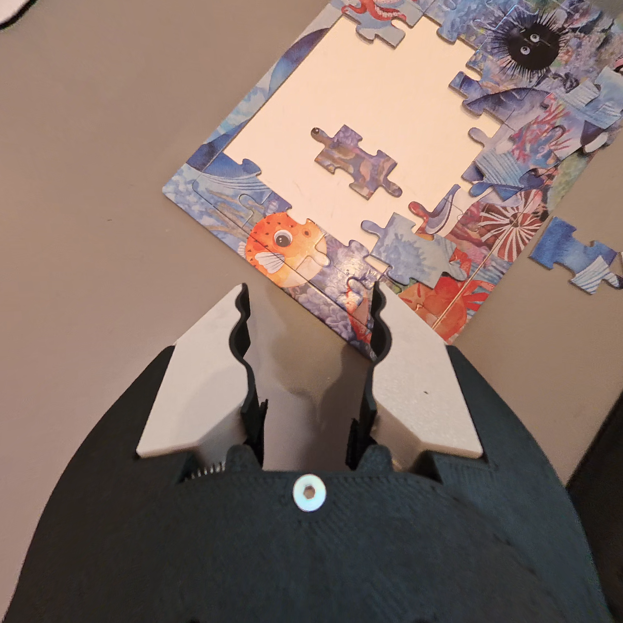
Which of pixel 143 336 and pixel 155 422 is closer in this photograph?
pixel 155 422

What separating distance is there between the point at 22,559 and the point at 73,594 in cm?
21.4

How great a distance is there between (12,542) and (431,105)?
0.392 metres

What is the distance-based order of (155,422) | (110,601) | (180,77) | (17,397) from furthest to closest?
(180,77) → (17,397) → (155,422) → (110,601)

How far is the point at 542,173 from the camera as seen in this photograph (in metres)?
0.178

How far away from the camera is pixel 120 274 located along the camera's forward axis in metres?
0.175

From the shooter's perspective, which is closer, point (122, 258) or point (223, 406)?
point (223, 406)

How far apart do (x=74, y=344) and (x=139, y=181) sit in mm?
117

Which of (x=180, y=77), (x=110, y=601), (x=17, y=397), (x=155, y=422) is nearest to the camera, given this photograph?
(x=110, y=601)

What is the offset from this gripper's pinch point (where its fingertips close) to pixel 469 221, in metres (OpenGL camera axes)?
(0.106, 0.046, -0.025)

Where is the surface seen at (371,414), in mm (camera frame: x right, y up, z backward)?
(16, -28, -71)

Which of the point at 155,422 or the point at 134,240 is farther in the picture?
the point at 134,240

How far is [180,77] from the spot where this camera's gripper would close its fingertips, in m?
0.183

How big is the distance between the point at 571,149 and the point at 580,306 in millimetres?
107

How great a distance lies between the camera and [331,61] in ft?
0.619

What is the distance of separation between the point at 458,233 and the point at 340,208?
0.268 ft

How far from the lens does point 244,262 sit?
17.6cm

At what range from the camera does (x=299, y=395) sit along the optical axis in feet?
0.547

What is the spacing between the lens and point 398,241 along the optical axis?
0.175 metres

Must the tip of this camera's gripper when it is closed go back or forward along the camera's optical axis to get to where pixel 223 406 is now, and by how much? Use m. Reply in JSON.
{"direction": "back", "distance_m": 0.082}

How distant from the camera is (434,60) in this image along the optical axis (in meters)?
0.188

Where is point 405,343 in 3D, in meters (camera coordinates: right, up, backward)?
(0.032, -0.011, -0.090)

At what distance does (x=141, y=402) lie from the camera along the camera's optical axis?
7.1cm

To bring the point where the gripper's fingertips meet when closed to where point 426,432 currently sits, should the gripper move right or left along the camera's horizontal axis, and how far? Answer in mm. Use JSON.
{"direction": "right", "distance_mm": 28}

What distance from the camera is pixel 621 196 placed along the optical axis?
178 mm

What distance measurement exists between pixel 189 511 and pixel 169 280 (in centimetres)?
15.8

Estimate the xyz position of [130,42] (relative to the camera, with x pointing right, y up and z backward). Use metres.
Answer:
(-0.132, 0.196, -0.191)
